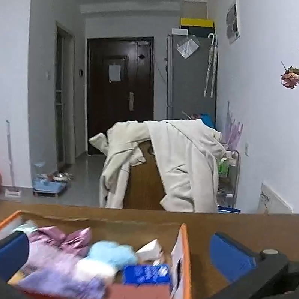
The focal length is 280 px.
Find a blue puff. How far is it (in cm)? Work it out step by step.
Position in the image: (112, 252)
Edge pixels: (91, 245), (135, 263)
Apparent span = √((135 − 91)² + (263 − 245)²) = 48 px
Actual span ≈ 8.3 cm
Distance = focal length × actual span / apparent span = 280 × 8.3 / 48 = 48.4 cm
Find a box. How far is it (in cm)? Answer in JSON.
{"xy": [142, 295], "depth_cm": 35.3}
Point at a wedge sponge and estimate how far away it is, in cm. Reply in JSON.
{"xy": [150, 248], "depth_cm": 49.3}
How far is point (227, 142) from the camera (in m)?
2.442
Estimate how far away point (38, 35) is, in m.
2.873
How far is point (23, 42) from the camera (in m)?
2.645
